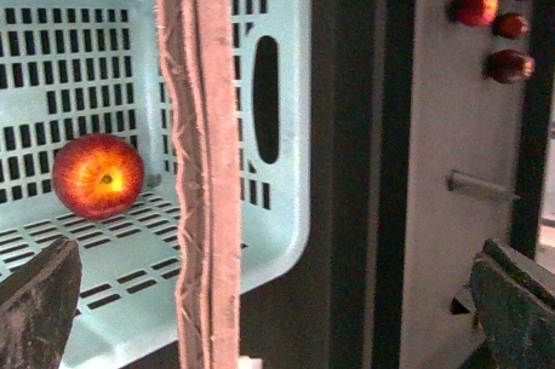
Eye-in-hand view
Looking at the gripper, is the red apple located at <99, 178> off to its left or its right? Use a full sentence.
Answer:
For alignment with the red apple located at <99, 178>, the direction of travel is left.
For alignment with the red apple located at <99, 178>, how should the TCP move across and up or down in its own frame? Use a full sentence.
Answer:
The alignment correction needed for the red apple located at <99, 178> in the gripper's frame is 0.122 m to the left and 0.163 m down.
